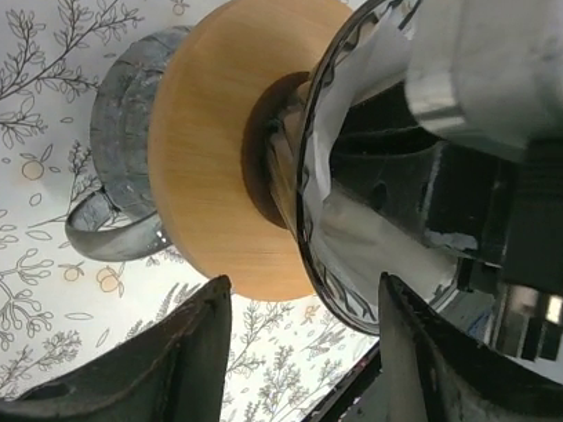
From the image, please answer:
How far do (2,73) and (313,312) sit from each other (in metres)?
0.241

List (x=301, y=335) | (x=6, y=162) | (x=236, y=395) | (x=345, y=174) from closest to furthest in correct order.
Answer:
(x=345, y=174)
(x=6, y=162)
(x=236, y=395)
(x=301, y=335)

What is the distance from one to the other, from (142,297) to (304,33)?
17.4 centimetres

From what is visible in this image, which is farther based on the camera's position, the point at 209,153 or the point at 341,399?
the point at 341,399

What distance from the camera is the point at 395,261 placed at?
0.531 feet

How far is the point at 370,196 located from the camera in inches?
5.96

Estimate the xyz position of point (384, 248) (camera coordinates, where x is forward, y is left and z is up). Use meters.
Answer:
(0.161, -0.031, -0.011)

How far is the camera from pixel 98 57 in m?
0.262

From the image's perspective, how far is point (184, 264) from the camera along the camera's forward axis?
31.1 cm

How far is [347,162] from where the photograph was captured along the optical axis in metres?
0.163

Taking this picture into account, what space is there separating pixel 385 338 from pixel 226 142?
0.086 meters

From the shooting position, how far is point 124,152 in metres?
0.246

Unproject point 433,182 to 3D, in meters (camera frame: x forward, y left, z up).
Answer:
(0.110, -0.031, 0.006)

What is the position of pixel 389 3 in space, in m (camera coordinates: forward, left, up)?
(0.145, -0.029, 0.056)

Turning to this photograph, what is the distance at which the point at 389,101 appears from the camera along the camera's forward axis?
150 millimetres

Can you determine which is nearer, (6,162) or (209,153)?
(209,153)

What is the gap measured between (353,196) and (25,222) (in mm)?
170

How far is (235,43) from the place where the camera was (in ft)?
0.593

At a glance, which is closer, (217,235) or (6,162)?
(217,235)

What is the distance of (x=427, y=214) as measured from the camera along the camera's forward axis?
109 millimetres

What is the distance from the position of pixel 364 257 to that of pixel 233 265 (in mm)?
55

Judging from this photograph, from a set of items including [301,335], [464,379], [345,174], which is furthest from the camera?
[301,335]

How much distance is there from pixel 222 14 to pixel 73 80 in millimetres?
110
